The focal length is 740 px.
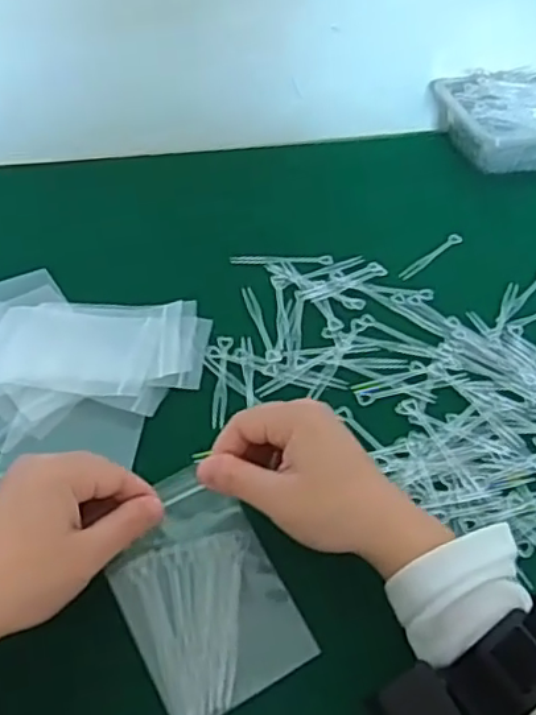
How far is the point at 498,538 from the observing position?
1.243 ft

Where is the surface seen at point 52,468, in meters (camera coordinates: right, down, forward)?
(-0.106, 0.055, 0.371)

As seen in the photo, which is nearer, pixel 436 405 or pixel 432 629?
pixel 432 629

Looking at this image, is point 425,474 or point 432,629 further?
point 425,474

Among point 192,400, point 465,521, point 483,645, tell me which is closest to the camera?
point 483,645

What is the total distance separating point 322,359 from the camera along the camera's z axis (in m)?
0.540

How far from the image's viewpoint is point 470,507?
0.461 m

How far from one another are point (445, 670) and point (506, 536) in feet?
0.241

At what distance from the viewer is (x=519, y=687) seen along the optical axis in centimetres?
34.1

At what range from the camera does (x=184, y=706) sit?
371mm

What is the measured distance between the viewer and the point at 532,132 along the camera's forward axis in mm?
674

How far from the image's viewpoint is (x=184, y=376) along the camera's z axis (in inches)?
20.08

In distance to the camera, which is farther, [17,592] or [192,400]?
[192,400]

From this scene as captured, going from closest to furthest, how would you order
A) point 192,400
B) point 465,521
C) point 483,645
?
point 483,645 < point 465,521 < point 192,400

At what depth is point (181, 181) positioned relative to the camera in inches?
27.29

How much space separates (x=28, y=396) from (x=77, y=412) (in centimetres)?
3.3

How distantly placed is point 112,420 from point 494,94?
19.29 inches

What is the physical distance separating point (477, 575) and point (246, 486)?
12.3 centimetres

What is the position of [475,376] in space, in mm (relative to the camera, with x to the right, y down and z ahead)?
(152, 14, 538)

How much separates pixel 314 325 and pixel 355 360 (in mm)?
47

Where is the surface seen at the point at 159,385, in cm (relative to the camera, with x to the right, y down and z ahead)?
(-7.4, 1.9, 50.6)

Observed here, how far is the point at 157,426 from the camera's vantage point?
0.493m

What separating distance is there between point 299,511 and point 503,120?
1.567 ft
